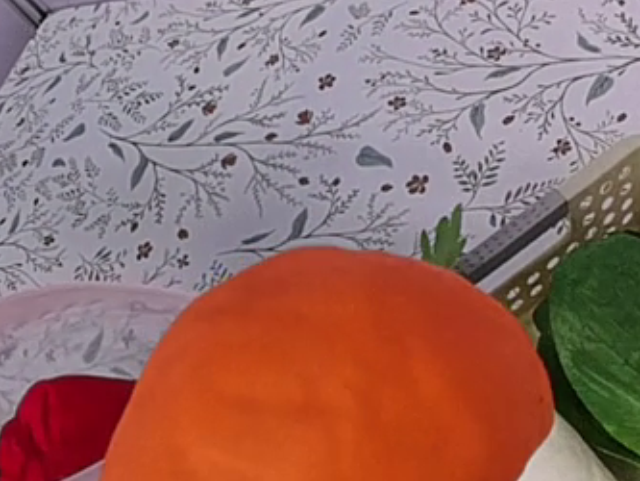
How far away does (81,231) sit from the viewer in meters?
0.586

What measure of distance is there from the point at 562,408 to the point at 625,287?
74mm

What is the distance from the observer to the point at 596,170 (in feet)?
1.086

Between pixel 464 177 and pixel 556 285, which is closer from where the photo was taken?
pixel 556 285

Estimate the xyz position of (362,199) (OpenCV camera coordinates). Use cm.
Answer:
(3.1, -3.0, 48.2)

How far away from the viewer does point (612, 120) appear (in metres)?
0.433

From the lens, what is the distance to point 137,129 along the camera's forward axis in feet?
2.052

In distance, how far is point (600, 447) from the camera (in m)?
0.310

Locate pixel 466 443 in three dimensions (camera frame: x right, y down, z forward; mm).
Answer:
(18, 24, 77)

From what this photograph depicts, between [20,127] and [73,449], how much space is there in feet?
2.069

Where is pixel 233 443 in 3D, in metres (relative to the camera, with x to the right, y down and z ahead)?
(-0.010, 0.024, 0.074)

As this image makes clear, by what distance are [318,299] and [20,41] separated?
95.2cm

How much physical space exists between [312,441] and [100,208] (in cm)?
55.9

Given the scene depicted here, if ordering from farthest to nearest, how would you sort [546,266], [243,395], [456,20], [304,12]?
[304,12], [456,20], [546,266], [243,395]

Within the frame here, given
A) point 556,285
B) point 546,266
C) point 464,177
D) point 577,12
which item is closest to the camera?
point 556,285

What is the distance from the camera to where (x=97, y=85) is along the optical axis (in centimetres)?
69.3

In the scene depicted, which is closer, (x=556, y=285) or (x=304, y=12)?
(x=556, y=285)

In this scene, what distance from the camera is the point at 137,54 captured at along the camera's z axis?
69.0 cm

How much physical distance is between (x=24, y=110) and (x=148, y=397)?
29.93 inches

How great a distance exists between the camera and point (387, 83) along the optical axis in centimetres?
52.6

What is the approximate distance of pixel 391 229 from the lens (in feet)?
1.508

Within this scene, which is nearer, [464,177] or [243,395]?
[243,395]

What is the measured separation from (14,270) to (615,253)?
1.771ft
